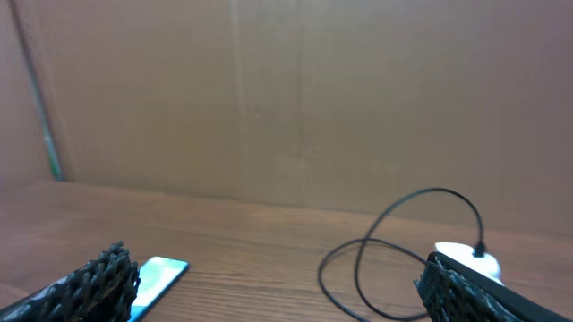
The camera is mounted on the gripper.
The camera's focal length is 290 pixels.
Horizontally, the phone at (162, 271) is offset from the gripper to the left.
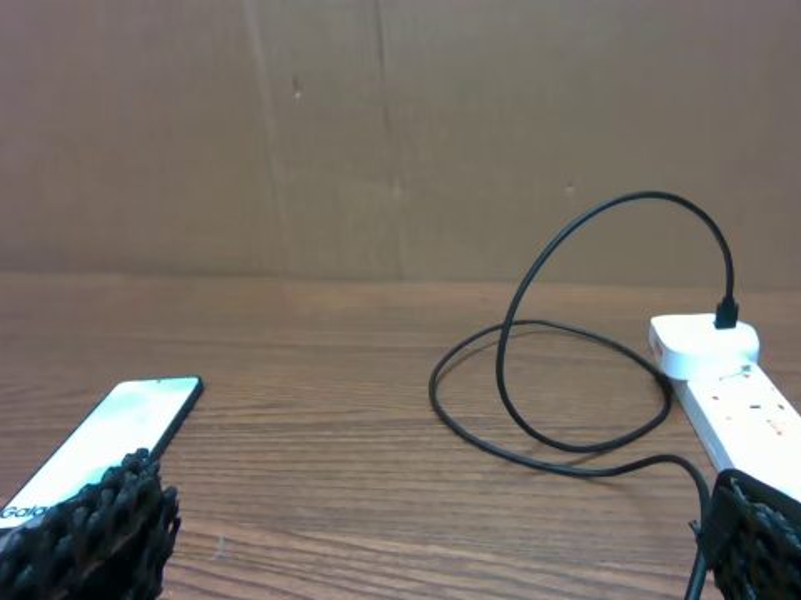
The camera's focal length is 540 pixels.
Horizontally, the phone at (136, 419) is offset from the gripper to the left.
